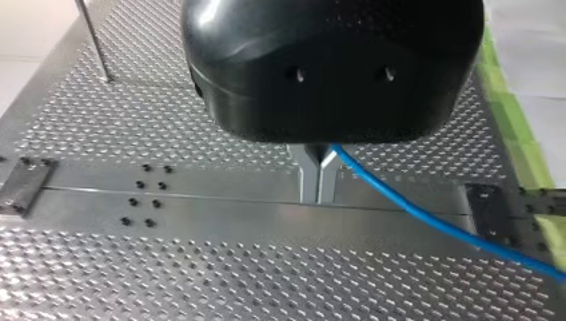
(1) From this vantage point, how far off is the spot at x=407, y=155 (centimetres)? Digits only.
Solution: 60.7
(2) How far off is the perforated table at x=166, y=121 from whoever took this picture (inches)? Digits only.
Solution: 25.2
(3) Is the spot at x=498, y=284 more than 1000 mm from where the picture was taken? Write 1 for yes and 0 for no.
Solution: 0
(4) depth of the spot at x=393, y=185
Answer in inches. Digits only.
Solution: 22.5
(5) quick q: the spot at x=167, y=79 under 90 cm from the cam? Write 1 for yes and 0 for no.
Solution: 1
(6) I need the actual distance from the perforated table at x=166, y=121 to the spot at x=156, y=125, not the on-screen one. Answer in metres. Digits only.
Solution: 0.016
